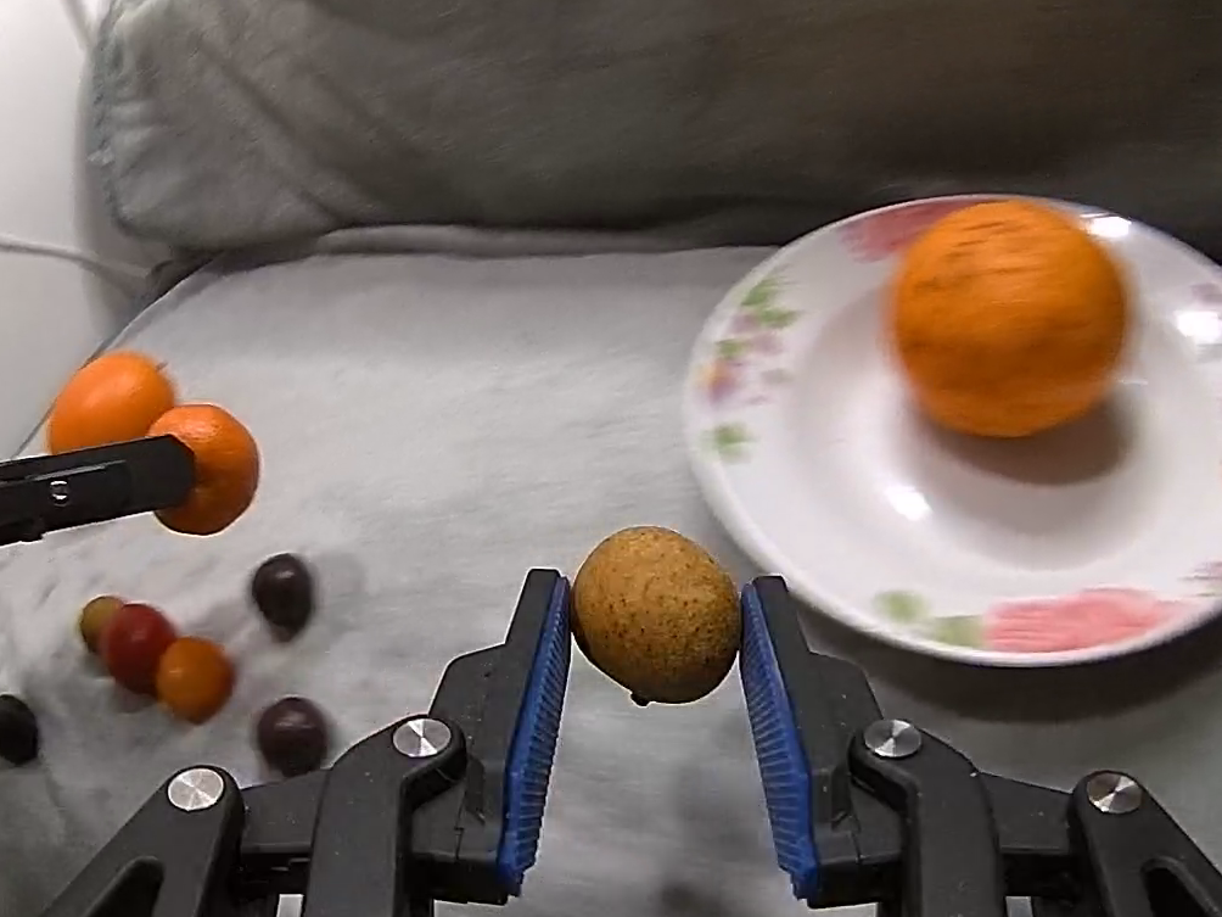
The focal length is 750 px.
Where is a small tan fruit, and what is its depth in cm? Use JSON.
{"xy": [657, 631], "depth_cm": 10.9}
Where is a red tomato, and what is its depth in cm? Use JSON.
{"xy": [136, 637], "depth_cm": 20.0}
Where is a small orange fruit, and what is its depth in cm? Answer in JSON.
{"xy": [194, 676], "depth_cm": 19.3}
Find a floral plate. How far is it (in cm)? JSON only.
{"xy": [836, 540], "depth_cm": 17.9}
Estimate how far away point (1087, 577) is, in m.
0.156
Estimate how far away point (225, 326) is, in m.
0.388
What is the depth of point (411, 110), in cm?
31.5
